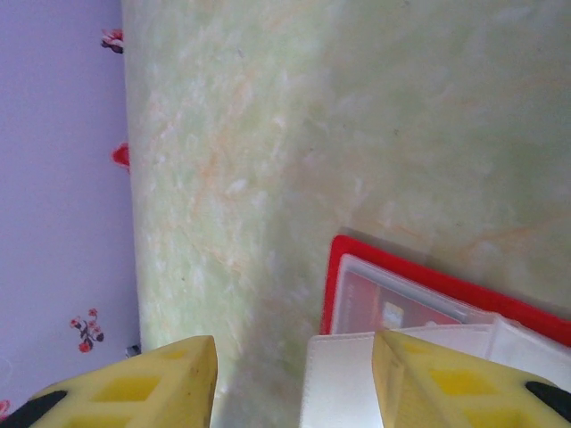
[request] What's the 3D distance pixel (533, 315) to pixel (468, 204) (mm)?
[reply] 39
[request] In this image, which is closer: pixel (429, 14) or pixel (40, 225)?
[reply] pixel (429, 14)
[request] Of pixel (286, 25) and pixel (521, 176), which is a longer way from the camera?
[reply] pixel (286, 25)
